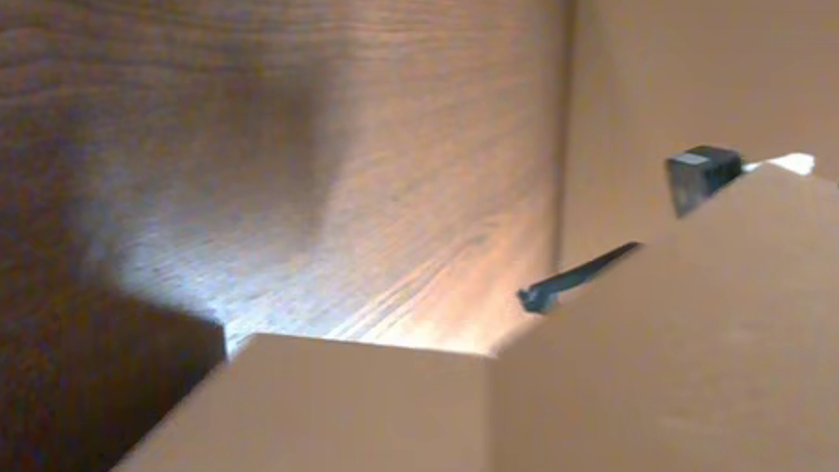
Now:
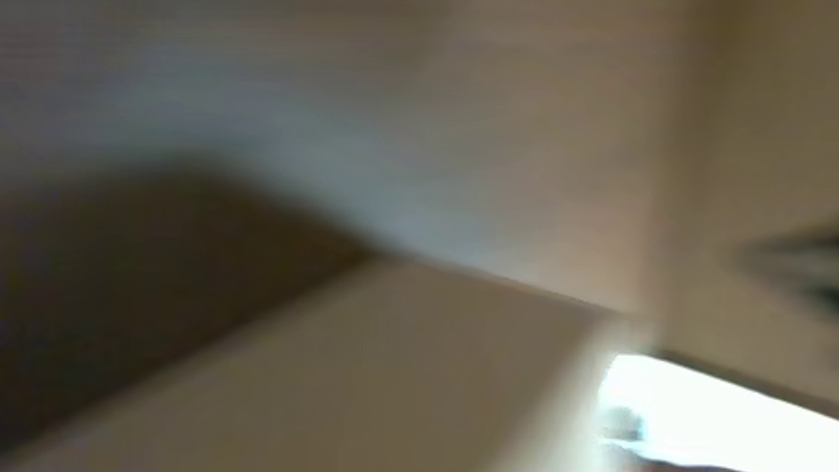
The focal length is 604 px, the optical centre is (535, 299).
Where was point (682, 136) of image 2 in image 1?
[540, 175]
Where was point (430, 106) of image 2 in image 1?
[250, 206]
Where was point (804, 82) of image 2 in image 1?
[647, 111]
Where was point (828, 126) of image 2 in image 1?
[675, 149]
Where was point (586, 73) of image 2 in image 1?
[422, 140]
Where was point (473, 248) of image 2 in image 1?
[325, 329]
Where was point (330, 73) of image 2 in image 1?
[127, 198]
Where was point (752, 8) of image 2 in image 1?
[591, 48]
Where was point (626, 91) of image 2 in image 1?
[471, 147]
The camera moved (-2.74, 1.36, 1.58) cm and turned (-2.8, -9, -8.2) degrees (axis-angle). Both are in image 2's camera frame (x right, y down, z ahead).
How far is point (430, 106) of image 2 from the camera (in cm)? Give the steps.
Match in image 1: (250, 206)
Lens distortion: small
With the camera's turn undone = (250, 206) rotated by (2.8, 9, 8.2) degrees = (373, 150)
Parallax in x = 373 − 430 = -57 px
Pixels from centre = 373 − 535 = -162 px
Depth = (focal length × move right − pixels from centre × move ahead) / parallax = (604 × (-2.74) − (-162) × 1.58) / (-57) = (-1654.96 − (-255.96)) / (-57) = -1399 / (-57) = 24.5 cm
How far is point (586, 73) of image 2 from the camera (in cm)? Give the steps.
Match in image 1: (422, 140)
Lens distortion: small
With the camera's turn undone = (422, 140) rotated by (2.8, 9, 8.2) degrees = (543, 103)
Parallax in x = 543 − 586 = -43 px
Pixels from centre = 543 − 535 = 8 px
Depth = (focal length × move right − pixels from centre × move ahead) / parallax = (604 × (-2.74) − 8 × 1.58) / (-43) = (-1654.96 − 12.64) / (-43) = -1667.6 / (-43) = 38.8 cm
